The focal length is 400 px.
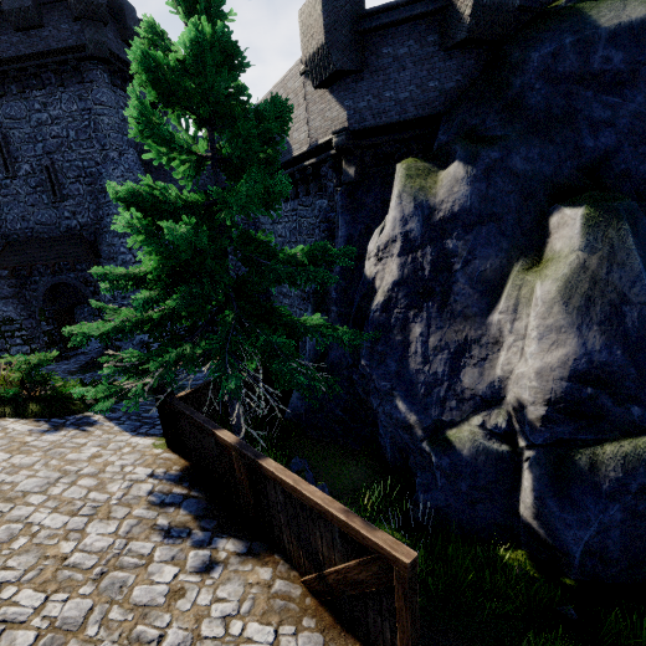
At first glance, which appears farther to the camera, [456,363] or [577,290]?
[456,363]

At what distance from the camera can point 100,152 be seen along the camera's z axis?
19.8m

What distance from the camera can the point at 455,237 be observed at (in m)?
8.74

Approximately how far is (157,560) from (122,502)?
1.49 metres

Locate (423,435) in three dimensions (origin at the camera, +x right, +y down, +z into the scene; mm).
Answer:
(2102, 2400, 8335)

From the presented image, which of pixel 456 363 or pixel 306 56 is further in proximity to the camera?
pixel 306 56

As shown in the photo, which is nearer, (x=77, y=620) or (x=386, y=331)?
(x=77, y=620)

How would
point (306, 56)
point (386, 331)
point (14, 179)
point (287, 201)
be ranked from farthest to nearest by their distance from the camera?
1. point (14, 179)
2. point (287, 201)
3. point (306, 56)
4. point (386, 331)

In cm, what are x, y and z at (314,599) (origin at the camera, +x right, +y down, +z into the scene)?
(-11, 363, 497)

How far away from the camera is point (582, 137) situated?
345 inches

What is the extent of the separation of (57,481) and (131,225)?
4.62m

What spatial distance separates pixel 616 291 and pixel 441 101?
6.37 m

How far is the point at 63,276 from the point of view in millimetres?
21378

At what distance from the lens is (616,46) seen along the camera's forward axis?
30.0ft

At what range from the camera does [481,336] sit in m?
8.24

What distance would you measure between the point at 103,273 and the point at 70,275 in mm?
17551

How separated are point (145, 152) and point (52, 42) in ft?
17.9

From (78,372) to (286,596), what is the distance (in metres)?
18.1

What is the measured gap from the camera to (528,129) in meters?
8.98

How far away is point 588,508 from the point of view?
6544 mm

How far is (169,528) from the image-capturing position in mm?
5858

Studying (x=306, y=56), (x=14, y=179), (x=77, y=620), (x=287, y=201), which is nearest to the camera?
(x=77, y=620)

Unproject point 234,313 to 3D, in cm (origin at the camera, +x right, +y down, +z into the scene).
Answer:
(-174, -16, 770)
